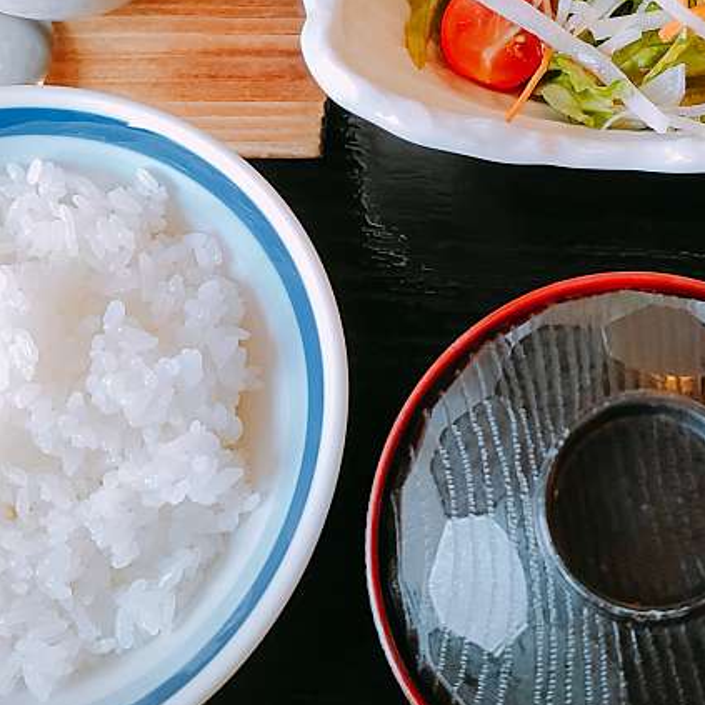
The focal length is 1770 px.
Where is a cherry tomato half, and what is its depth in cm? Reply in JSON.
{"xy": [489, 42], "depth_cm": 37.6}
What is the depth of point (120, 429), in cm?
33.3
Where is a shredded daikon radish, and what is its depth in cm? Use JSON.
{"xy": [539, 29], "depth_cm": 37.5}
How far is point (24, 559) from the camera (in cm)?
32.6
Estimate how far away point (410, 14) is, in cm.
38.2
